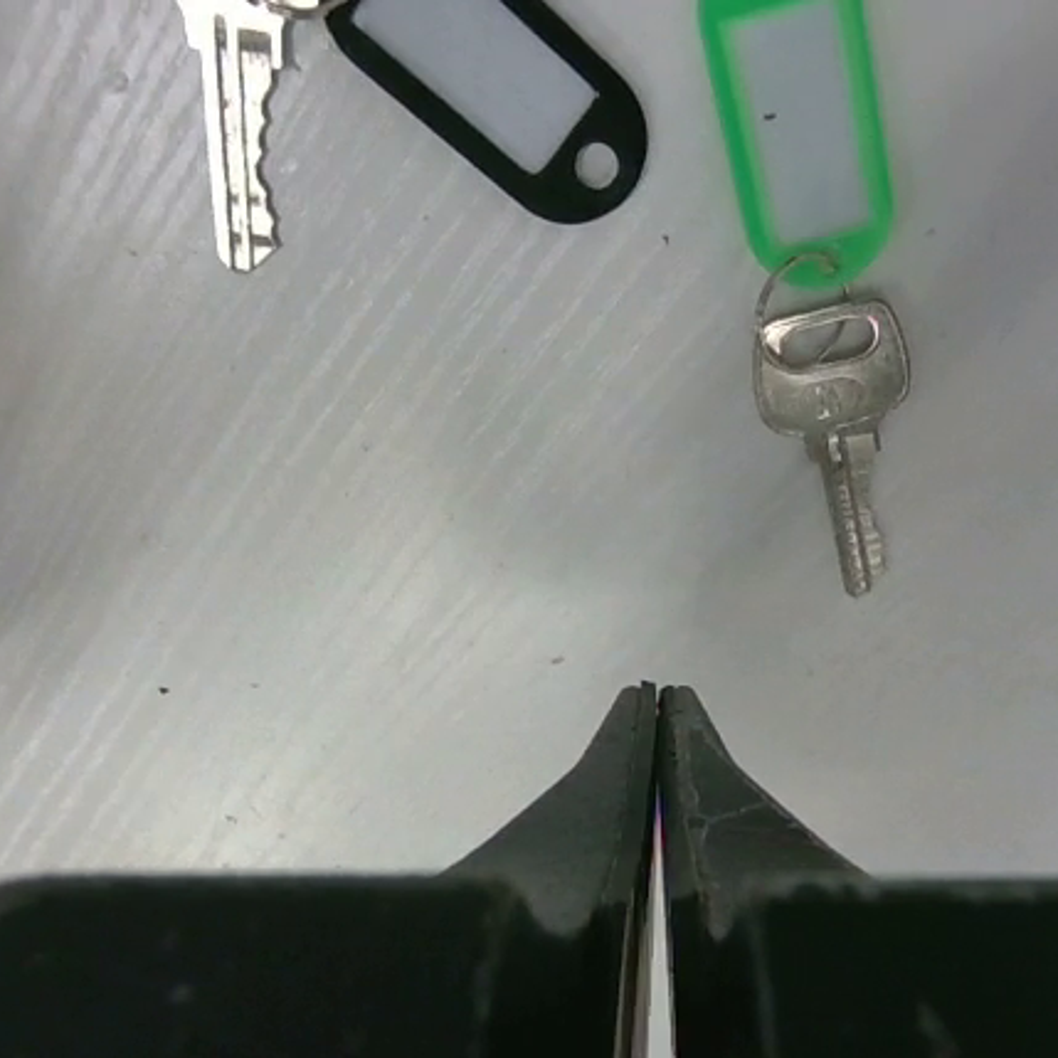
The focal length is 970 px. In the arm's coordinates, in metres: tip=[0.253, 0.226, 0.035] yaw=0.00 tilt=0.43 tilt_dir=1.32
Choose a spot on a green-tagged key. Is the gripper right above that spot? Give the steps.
Green-tagged key: at (787, 60)
Spot straight below the gripper: (642, 621)
Offset right in the image ≈ 0.021 m
Offset up in the image ≈ 0.088 m
Image right, in the arm's axes = (cos(yaw), sin(yaw)) = (cos(0.00), sin(0.00)) = (1.000, 0.000)
Image up, in the arm's axes = (-sin(yaw), cos(yaw)) = (0.000, 1.000)
Move = offset right * image right + offset up * image up = 0.021 * (1.000, 0.000) + 0.088 * (0.000, 1.000) = (0.021, 0.088) m
Target = tip + move = (0.253, 0.226) + (0.021, 0.088) = (0.274, 0.314) m
Length of the move = sqrt(0.021^2 + 0.088^2) = 0.090 m
Lined up (within 0.02 m)? 0.090 >= 0.02, so no
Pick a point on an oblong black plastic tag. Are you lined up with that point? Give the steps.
Oblong black plastic tag: at (464, 43)
Spot straight below the gripper: (642, 621)
Offset right in the image ≈ -0.023 m
Offset up in the image ≈ 0.090 m
Image right, in the arm's axes = (cos(yaw), sin(yaw)) = (cos(0.00), sin(0.00)) = (1.000, 0.000)
Image up, in the arm's axes = (-sin(yaw), cos(yaw)) = (0.000, 1.000)
Move = offset right * image right + offset up * image up = -0.023 * (1.000, 0.000) + 0.090 * (0.000, 1.000) = (-0.023, 0.090) m
Target = tip + move = (0.253, 0.226) + (-0.023, 0.090) = (0.230, 0.316) m
Length of the move = sqrt((-0.023)^2 + 0.090^2) = 0.093 m
Lined up (within 0.02 m)? 0.093 >= 0.02, so no
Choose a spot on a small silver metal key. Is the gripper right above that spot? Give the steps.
Small silver metal key: at (832, 405)
Spot straight below the gripper: (642, 621)
Offset right in the image ≈ 0.031 m
Offset up in the image ≈ 0.039 m
Image right, in the arm's axes = (cos(yaw), sin(yaw)) = (cos(0.00), sin(0.00)) = (1.000, 0.000)
Image up, in the arm's axes = (-sin(yaw), cos(yaw)) = (0.000, 1.000)
Move = offset right * image right + offset up * image up = 0.031 * (1.000, 0.000) + 0.039 * (0.000, 1.000) = (0.031, 0.039) m
Target = tip + move = (0.253, 0.226) + (0.031, 0.039) = (0.284, 0.265) m
Length of the move = sqrt(0.031^2 + 0.039^2) = 0.050 m
Lined up (within 0.02 m)? 0.050 >= 0.02, so no
